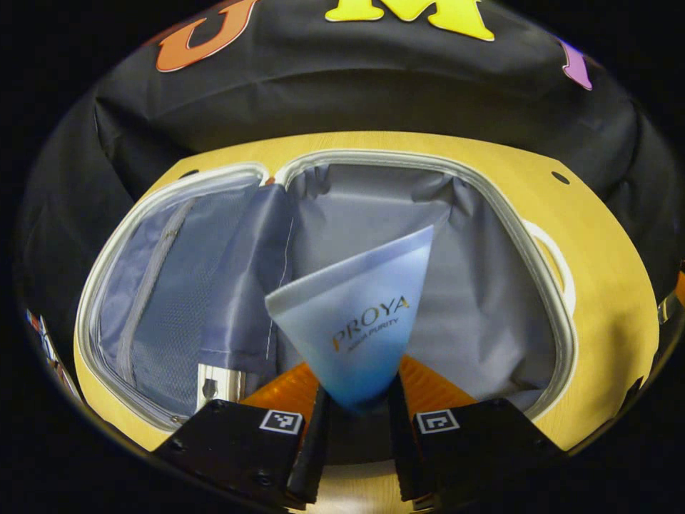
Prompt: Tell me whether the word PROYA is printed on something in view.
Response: Yes, PROYA is printed on the light blue tube.

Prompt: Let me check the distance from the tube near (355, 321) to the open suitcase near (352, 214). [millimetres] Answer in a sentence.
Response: The tube near (355, 321) and the open suitcase near (352, 214) sit about 167 millimetres from each other.

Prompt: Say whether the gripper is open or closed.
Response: Closed on a tube

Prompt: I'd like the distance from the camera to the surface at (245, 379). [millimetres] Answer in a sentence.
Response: The surface at (245, 379) lies at roughly 90 millimetres from the camera.

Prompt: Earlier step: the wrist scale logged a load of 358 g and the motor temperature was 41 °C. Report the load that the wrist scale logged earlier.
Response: 358 g

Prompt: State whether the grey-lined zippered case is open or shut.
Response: The grey-lined case is open.

